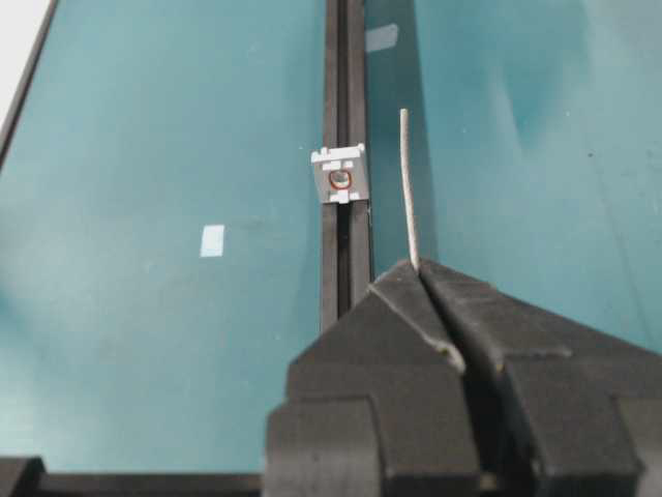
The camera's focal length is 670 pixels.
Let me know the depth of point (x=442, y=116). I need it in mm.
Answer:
346 mm from the camera.
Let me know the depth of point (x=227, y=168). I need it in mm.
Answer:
350 mm from the camera.
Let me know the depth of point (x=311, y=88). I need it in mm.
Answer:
373 mm from the camera.
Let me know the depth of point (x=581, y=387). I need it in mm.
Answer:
80 mm from the camera.
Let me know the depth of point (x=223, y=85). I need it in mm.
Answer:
386 mm from the camera.
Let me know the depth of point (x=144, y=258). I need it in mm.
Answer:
326 mm from the camera.
